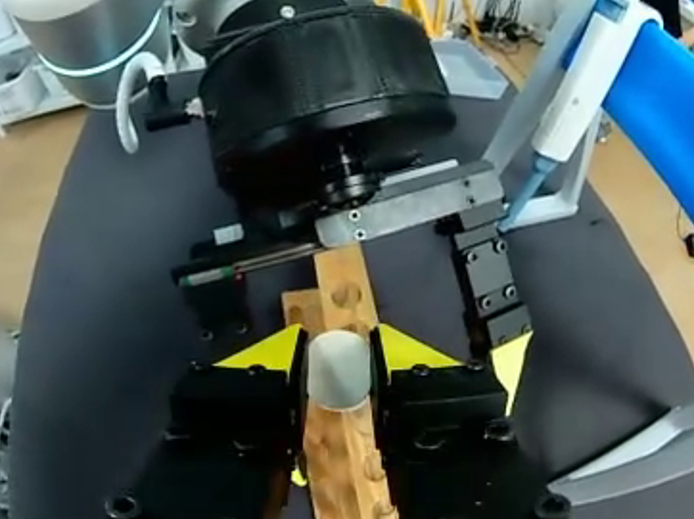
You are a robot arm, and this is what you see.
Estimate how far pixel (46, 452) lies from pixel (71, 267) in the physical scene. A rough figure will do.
21 cm

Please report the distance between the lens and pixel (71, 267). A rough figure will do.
38 cm

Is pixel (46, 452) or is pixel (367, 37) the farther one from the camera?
pixel (46, 452)

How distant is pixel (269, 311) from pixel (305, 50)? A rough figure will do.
31 cm

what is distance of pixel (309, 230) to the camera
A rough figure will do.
15 cm

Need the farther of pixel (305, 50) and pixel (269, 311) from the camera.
pixel (269, 311)

